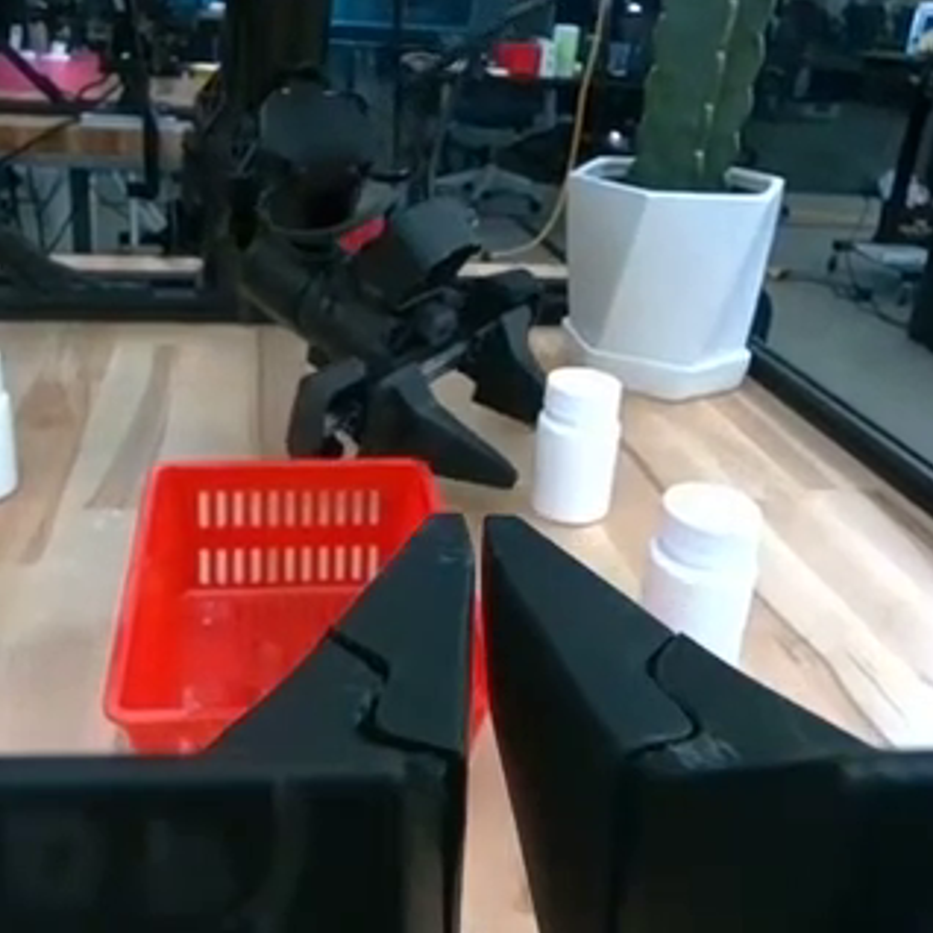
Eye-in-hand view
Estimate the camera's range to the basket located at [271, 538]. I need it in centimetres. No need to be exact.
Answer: Estimated at 40 centimetres.
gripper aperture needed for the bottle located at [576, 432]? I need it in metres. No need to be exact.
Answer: Close to 0.04 metres.
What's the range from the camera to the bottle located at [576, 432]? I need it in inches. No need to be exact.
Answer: It's roughly 18 inches from the lens.
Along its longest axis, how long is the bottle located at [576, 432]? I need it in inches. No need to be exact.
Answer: My estimate is 3 inches.
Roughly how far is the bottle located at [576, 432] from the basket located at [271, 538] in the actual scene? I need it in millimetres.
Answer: About 156 millimetres.
